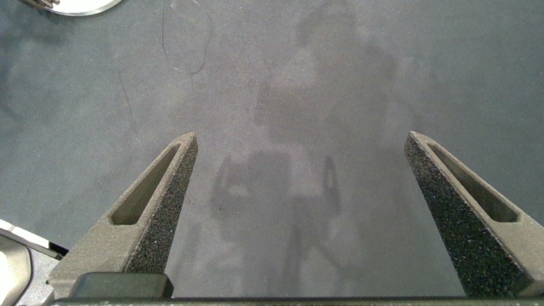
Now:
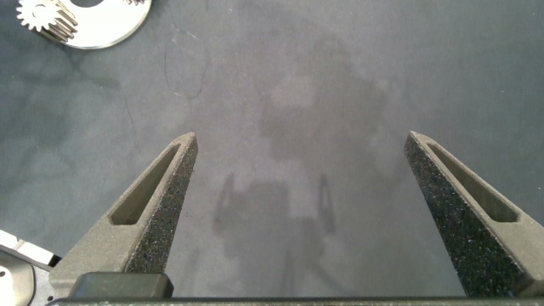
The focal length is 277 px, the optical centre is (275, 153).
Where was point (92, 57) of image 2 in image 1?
[80, 24]
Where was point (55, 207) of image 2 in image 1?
[47, 191]
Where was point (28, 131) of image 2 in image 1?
[12, 107]
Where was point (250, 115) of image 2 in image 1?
[258, 94]
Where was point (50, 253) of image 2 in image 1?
[46, 240]
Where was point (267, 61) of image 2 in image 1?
[278, 32]
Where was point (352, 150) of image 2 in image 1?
[369, 136]
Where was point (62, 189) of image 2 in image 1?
[53, 172]
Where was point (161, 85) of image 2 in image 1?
[158, 58]
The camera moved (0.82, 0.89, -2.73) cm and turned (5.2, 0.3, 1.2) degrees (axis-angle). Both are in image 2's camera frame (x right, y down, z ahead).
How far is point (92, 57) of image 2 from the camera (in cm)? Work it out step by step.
Same point in image 1: (80, 24)
Lens distortion: small
Corrected for the turn = (80, 24) rotated by (-5.2, -0.3, -1.2) degrees = (83, 57)
Shift in x = 83 - 92 = -9 px, too small to triangulate
Estimated depth: about 30.3 cm
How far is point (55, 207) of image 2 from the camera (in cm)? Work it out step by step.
Same point in image 1: (47, 191)
Lens distortion: small
Corrected for the turn = (47, 191) rotated by (-5.2, -0.3, -1.2) degrees = (42, 222)
Shift in y = 222 - 207 = 15 px
Pixels from centre = 222 - 153 = 69 px
Depth = (focal length * move down - pixels from centre * move ahead) / shift = (277 * 0.89 - 69 * (-2.73)) / 15 = (246.53 - (-188.37)) / 15 = 434.9 / 15 = 29.0 cm
